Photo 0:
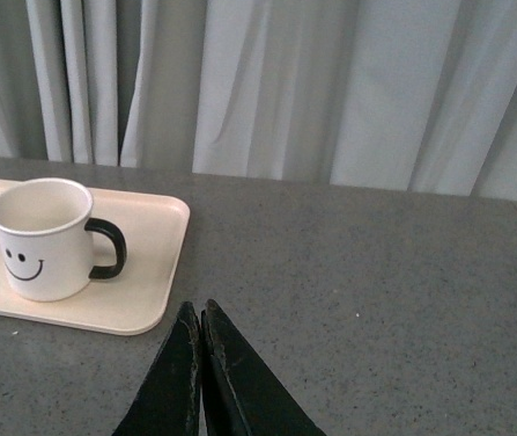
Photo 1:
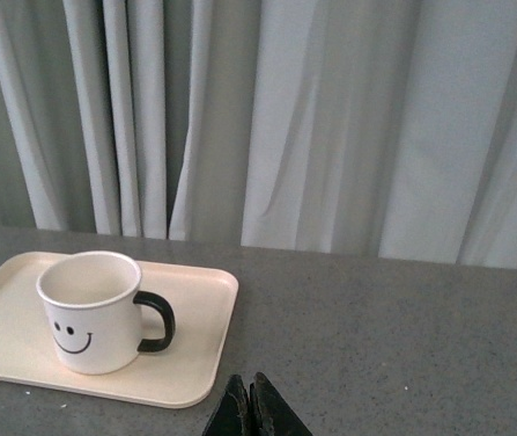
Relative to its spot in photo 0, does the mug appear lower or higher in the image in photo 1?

Lower.

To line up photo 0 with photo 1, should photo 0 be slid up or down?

Down.

